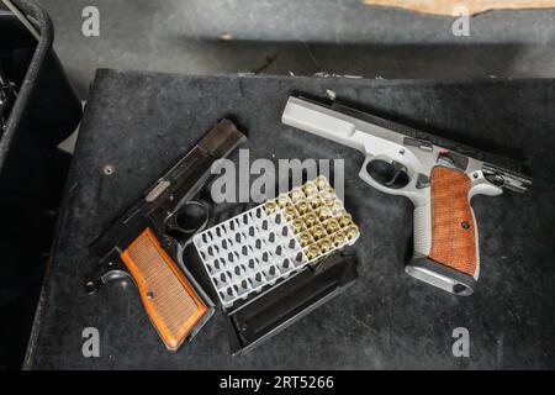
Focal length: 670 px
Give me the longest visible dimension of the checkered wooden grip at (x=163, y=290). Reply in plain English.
Estimated 8.5 centimetres.
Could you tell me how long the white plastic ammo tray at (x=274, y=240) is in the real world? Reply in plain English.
About 12.3 centimetres.
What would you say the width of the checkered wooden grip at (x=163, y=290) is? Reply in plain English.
Best guess: 3.8 centimetres.
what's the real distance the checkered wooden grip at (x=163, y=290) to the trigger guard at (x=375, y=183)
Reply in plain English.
Best guess: 19.9 centimetres.
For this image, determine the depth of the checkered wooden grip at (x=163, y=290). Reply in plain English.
The checkered wooden grip at (x=163, y=290) sits about 51.8 centimetres away.
